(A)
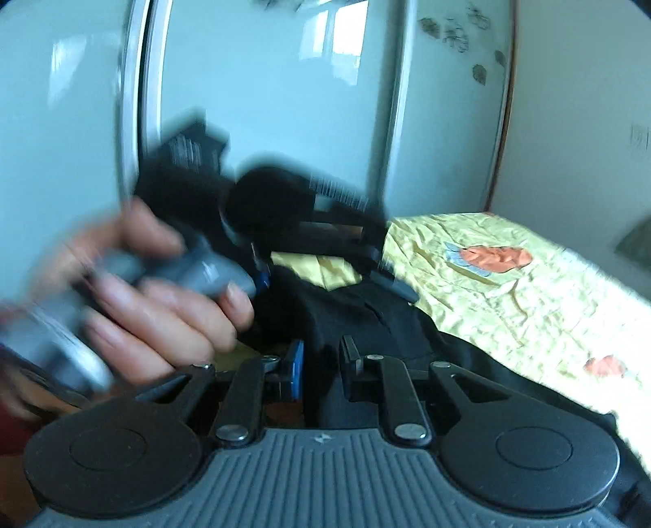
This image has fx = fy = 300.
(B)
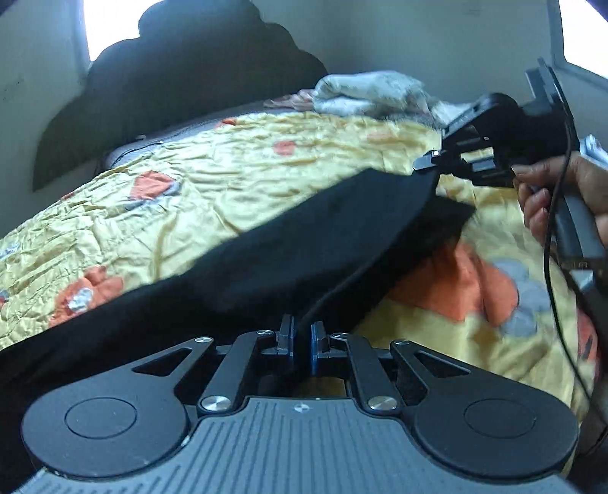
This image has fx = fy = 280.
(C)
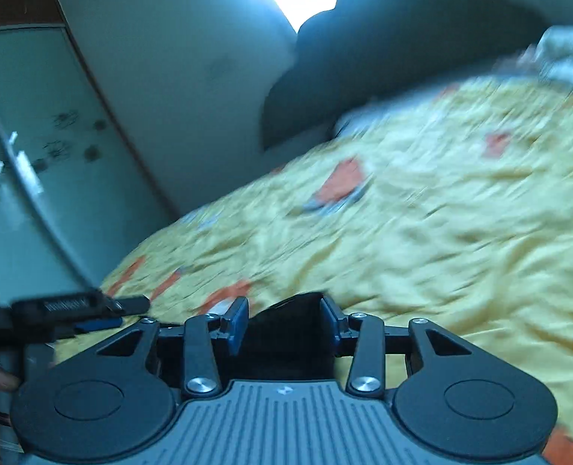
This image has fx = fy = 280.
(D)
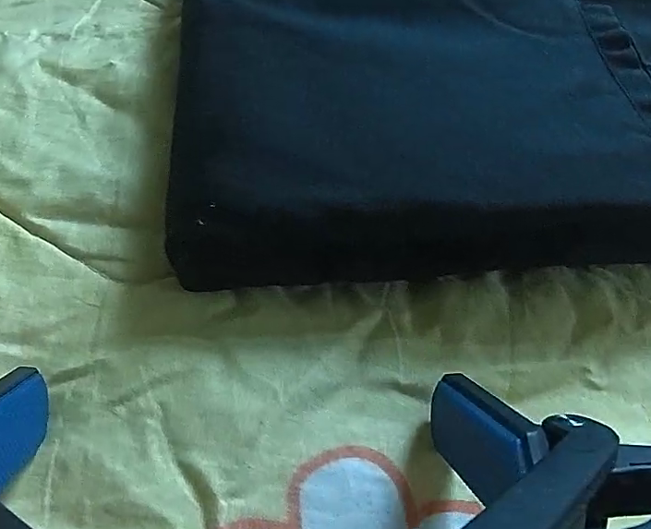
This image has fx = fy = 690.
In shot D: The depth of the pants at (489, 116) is 20.3 cm.
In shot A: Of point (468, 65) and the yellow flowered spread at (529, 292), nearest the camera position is the yellow flowered spread at (529, 292).
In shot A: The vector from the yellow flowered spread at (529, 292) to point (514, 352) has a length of 15.1 cm.
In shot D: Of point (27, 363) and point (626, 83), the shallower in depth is point (27, 363).
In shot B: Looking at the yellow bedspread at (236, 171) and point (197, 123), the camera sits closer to the yellow bedspread at (236, 171).
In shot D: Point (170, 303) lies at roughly 17.2 cm from the camera.
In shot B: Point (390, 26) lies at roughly 137.5 cm from the camera.
